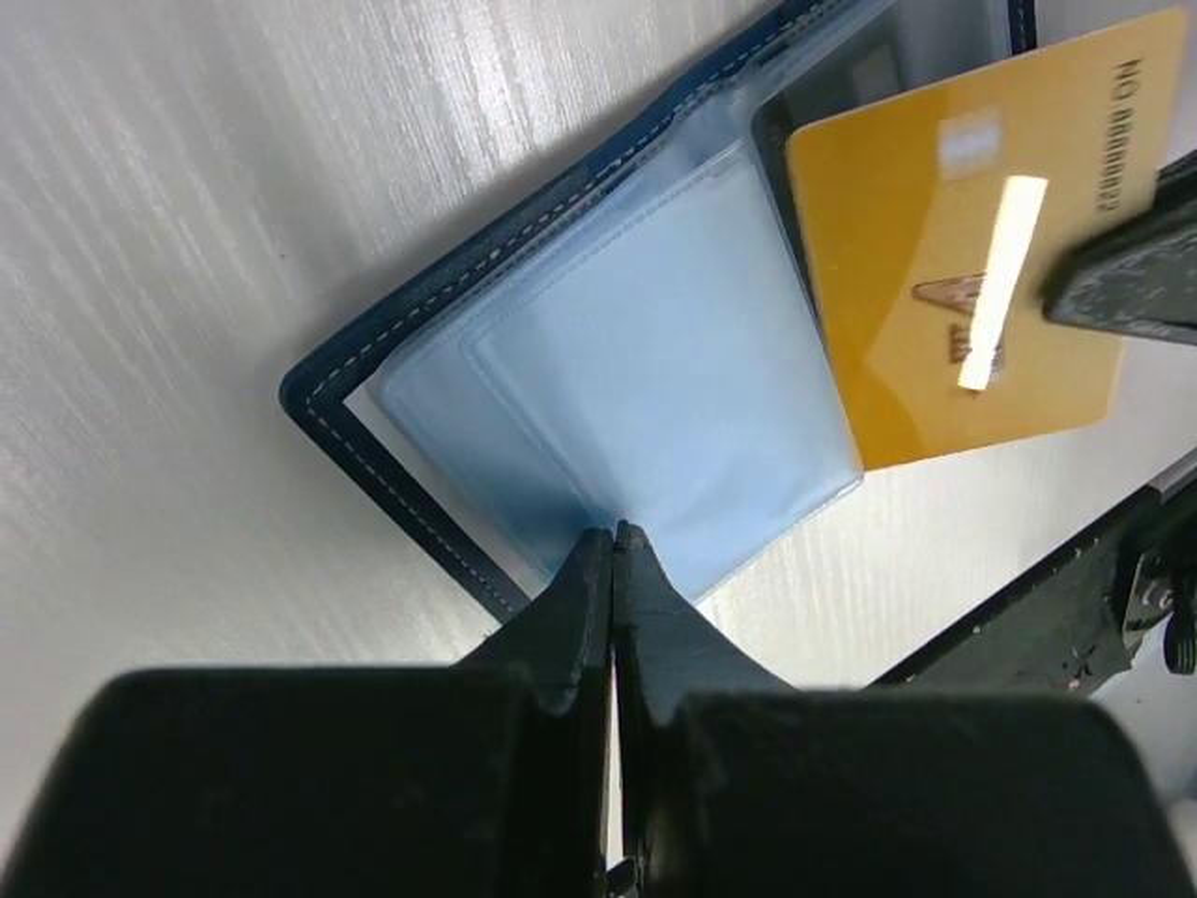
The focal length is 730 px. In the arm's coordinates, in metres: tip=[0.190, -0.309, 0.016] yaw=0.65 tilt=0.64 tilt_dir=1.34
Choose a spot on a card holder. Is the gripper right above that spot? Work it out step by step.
Card holder: at (612, 360)
Spot straight below the gripper: (596, 527)
Gap right in the image ~ 0.001 m
Gap up in the image ~ 0.039 m
Image right, in the arm's axes = (cos(yaw), sin(yaw)) = (cos(0.65), sin(0.65)) = (0.796, 0.605)
Image up, in the arm's axes = (-sin(yaw), cos(yaw)) = (-0.605, 0.796)
Move = gap right * image right + gap up * image up = 0.001 * (0.796, 0.605) + 0.039 * (-0.605, 0.796) = (-0.023, 0.032) m
New position = tip + move = (0.190, -0.309) + (-0.023, 0.032) = (0.167, -0.277) m
Distance to move = sqrt((-0.023)**2 + 0.032**2) = 0.039 m
Lined up (within 0.02 m)? 0.039 >= 0.02, so no
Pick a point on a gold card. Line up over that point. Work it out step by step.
Gold card: at (945, 191)
Spot straight below the gripper: (596, 527)
Gap right in the image ~ 0.049 m
Gap up in the image ~ 0.067 m
Image right, in the arm's axes = (cos(yaw), sin(yaw)) = (cos(0.65), sin(0.65)) = (0.796, 0.605)
Image up, in the arm's axes = (-sin(yaw), cos(yaw)) = (-0.605, 0.796)
Move = gap right * image right + gap up * image up = 0.049 * (0.796, 0.605) + 0.067 * (-0.605, 0.796) = (-0.002, 0.083) m
New position = tip + move = (0.190, -0.309) + (-0.002, 0.083) = (0.188, -0.226) m
Distance to move = sqrt((-0.002)**2 + 0.083**2) = 0.083 m
Lined up before the move (within 0.02 m)? 0.083 >= 0.02, so no
